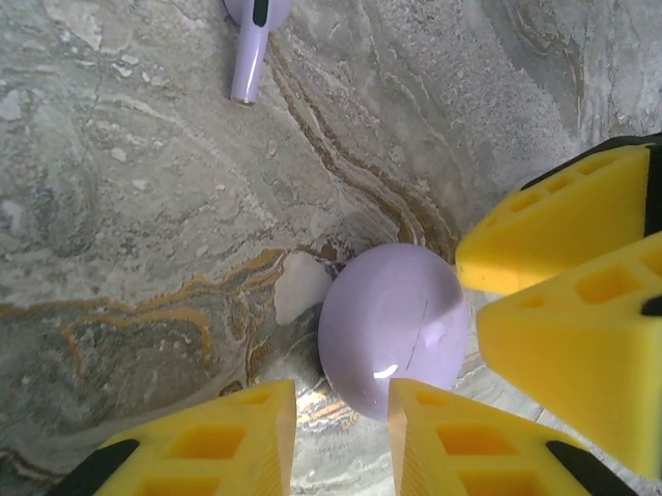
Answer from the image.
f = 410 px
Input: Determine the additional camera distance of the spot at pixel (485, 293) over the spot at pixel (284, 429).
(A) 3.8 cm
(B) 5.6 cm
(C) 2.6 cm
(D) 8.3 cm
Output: (D) 8.3 cm
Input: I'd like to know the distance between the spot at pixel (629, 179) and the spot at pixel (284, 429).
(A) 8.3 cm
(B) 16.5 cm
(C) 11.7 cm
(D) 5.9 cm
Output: (C) 11.7 cm
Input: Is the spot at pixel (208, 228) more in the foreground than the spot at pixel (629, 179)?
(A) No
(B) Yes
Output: (B) Yes
